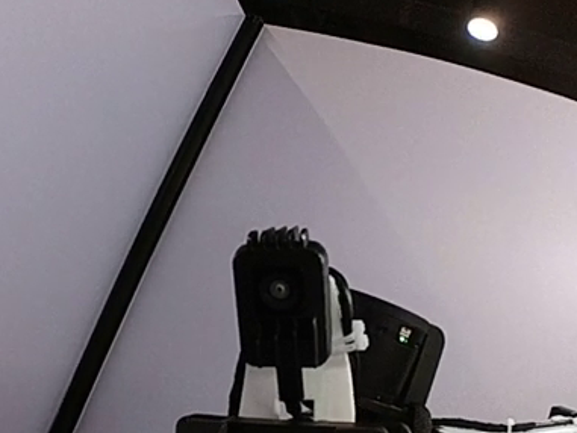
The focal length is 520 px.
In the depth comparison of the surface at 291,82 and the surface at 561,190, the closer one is the surface at 561,190.
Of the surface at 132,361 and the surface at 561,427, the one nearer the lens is the surface at 561,427.
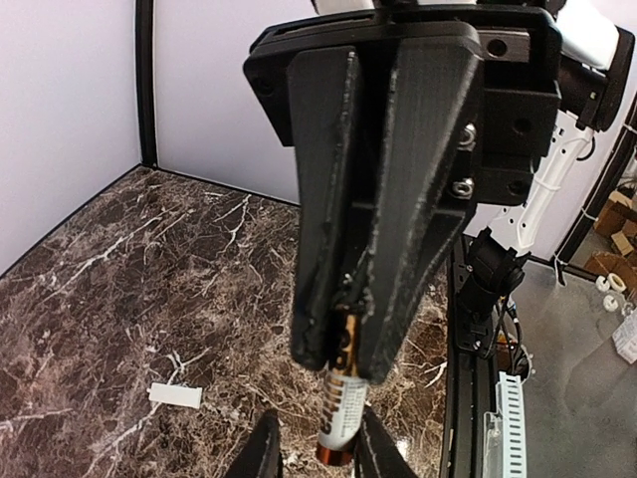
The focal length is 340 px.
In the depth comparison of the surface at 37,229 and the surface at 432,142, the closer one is the surface at 432,142.
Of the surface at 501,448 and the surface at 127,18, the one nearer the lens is the surface at 501,448.
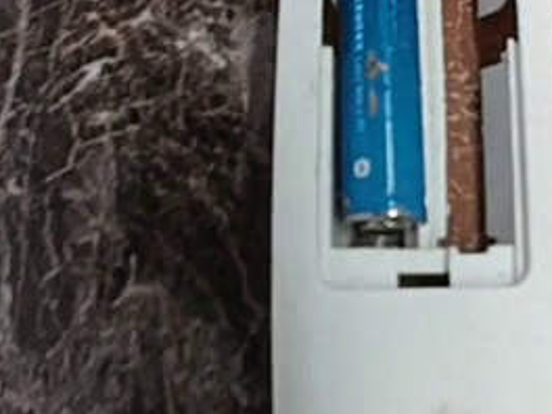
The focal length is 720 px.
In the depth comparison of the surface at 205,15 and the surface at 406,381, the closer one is the surface at 406,381.
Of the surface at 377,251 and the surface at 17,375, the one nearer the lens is the surface at 377,251.
